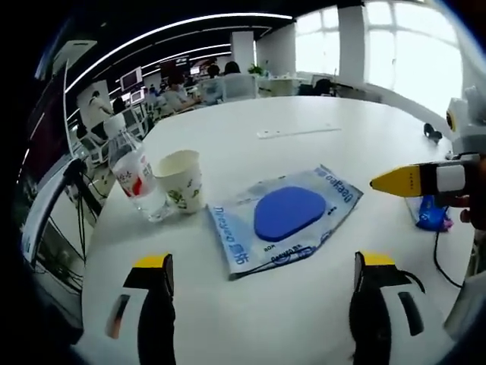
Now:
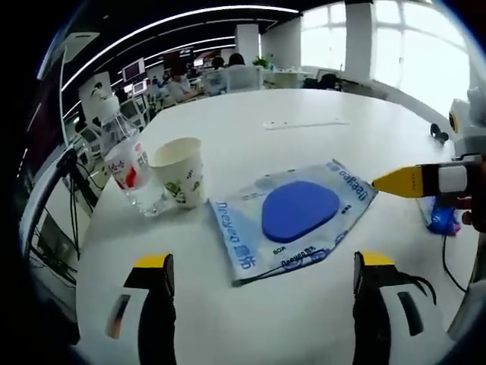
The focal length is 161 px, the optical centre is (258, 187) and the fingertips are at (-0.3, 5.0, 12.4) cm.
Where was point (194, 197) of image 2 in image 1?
[193, 203]
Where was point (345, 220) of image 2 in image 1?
[331, 220]
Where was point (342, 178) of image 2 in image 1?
[328, 182]
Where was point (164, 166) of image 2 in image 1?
[167, 176]
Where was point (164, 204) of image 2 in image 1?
[167, 210]
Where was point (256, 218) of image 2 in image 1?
[249, 221]
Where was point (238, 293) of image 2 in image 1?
[233, 286]
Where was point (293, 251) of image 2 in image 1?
[281, 248]
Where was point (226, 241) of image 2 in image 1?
[223, 241]
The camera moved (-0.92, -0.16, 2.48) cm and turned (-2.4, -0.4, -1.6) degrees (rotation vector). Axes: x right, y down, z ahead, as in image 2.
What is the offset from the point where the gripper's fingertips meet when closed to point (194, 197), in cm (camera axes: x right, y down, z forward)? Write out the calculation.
Match in image 1: (193, 203)
Lens distortion: small
Without the rotation = (193, 203) rotated by (2.4, 0.4, 1.6) degrees = (194, 194)
Parallax in y = 194 − 197 = -3 px, too small to triangulate
Estimated depth ≈ 20.2 cm
Right of the camera ≈ -8.6 cm
Down from the camera ≈ 1.2 cm
From the fingertips = (right, down, depth) − fingertips = (-8.6, 1.2, 20.2) − (-0.3, 5.0, 12.4) = (-8.3, -3.8, 7.8) cm
Between the fingers? no
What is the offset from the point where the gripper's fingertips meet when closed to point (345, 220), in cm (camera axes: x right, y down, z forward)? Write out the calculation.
Match in image 1: (331, 220)
Lens distortion: too large to triangulate
Estimated depth ≈ 17.9 cm
Right of the camera ≈ 10.9 cm
Down from the camera ≈ 4.0 cm
From the fingertips = (right, down, depth) − fingertips = (10.9, 4.0, 17.9) − (-0.3, 5.0, 12.4) = (11.2, -1.0, 5.5) cm
Between the fingers? no
